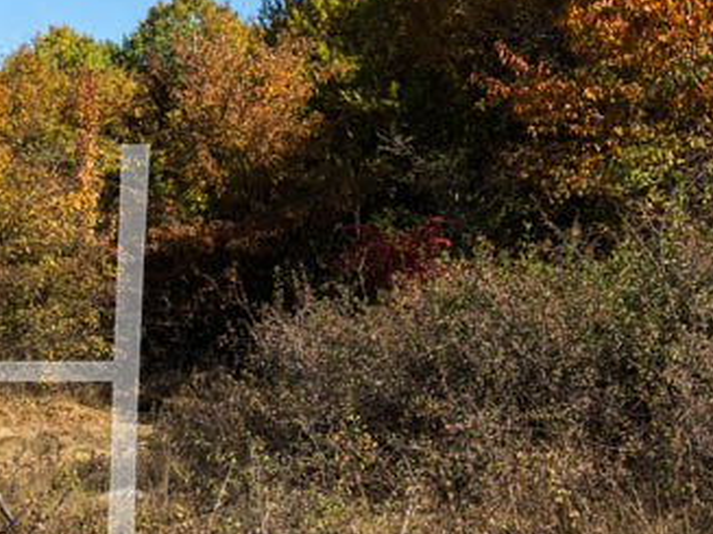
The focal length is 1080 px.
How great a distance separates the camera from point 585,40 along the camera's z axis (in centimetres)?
1363

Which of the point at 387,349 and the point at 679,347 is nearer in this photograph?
the point at 679,347

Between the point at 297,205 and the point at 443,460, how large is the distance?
12640 mm

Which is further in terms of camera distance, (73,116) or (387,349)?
(73,116)

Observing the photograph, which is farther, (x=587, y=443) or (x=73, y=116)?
(x=73, y=116)

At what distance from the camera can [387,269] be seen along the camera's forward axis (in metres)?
16.0

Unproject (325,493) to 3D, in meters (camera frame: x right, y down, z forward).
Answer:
(-0.27, 1.62, 8.25)

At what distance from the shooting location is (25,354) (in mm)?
17226

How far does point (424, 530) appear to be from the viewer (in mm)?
7048

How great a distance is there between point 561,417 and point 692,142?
5.15 metres

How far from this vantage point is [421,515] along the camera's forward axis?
7413 mm

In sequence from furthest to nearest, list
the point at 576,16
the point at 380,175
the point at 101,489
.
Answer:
the point at 380,175
the point at 576,16
the point at 101,489

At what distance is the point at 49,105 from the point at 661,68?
15.1m

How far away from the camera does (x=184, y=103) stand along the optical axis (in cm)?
2136

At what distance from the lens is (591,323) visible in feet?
29.5

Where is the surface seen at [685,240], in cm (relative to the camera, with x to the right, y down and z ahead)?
(268, -27, 974)

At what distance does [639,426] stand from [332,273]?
11895 millimetres

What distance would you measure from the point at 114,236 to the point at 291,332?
11100 millimetres

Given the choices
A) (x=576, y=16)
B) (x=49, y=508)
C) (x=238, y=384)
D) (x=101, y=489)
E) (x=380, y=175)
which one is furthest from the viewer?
(x=380, y=175)

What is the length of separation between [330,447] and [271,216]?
39.3 ft

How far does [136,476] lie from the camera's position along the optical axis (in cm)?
993

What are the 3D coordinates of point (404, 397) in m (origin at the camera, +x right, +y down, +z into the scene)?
(0.34, 1.04, 9.35)

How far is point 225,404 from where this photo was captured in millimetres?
10930
